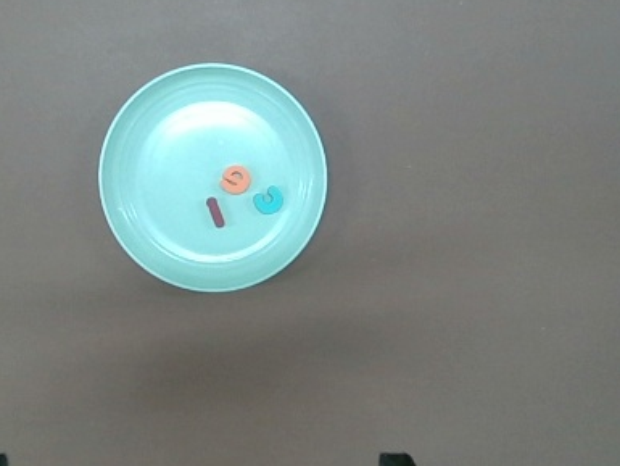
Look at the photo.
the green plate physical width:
8 in
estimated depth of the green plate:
22 in
